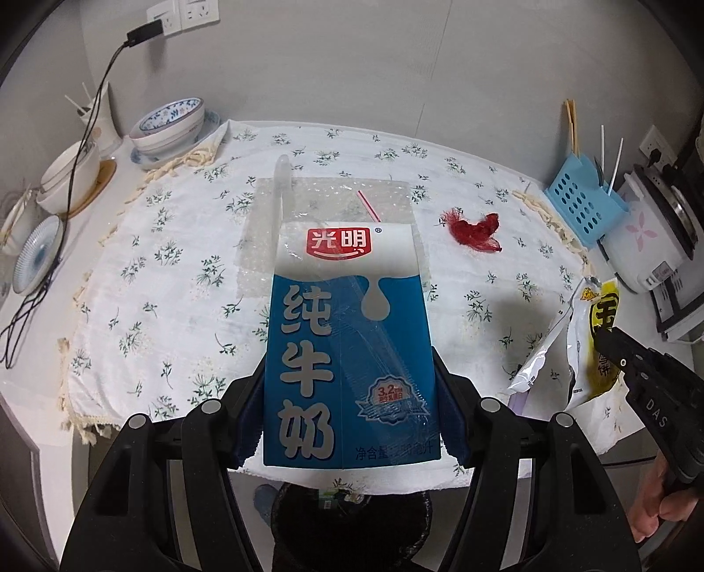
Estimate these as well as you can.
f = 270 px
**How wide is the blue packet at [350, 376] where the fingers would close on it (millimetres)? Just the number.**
61

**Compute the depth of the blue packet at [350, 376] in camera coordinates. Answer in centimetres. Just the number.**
9.2

